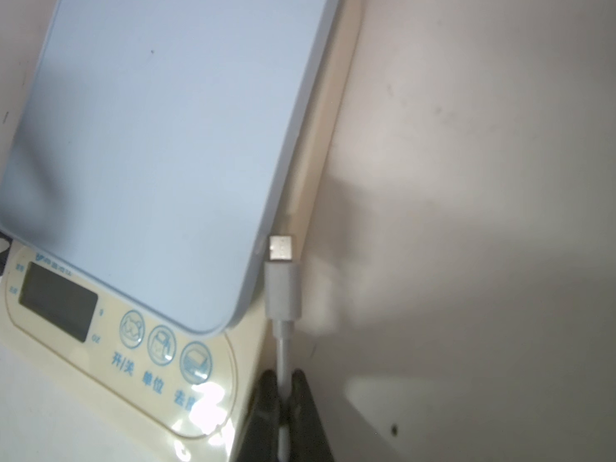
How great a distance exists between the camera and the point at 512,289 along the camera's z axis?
0.086 metres

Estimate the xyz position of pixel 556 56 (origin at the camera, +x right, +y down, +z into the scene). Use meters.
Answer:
(0.072, -0.048, 0.089)

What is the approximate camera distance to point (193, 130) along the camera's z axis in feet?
0.288

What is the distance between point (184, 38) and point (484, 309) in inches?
4.93

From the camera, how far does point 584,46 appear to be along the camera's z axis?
87 millimetres

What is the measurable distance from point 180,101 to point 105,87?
37mm

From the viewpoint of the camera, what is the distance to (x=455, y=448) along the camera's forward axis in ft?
0.281

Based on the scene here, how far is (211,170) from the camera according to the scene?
8.5 cm

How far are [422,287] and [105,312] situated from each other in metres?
0.115

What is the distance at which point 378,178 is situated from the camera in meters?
0.098

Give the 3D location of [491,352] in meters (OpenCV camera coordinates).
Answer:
(0.051, 0.032, 0.086)

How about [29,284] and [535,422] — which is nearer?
[535,422]

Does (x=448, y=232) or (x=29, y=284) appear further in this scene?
(x=29, y=284)

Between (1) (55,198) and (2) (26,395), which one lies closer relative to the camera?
(1) (55,198)

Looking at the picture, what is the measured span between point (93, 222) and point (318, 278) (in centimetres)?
8.4

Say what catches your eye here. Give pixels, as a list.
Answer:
- thin white cable [282,353]
- plug [282,280]

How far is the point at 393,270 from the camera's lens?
0.310ft

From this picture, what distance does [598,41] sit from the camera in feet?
0.284
